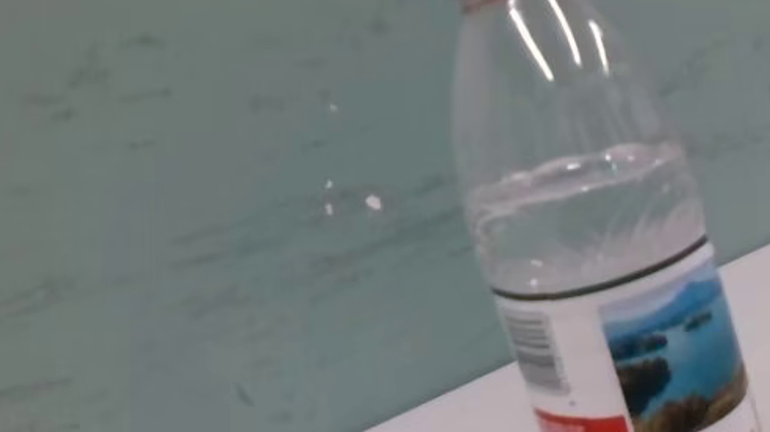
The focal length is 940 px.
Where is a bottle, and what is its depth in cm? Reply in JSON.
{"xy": [584, 216], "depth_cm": 23.7}
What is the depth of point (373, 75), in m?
0.533
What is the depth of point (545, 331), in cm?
25.1
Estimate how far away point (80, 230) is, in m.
0.477
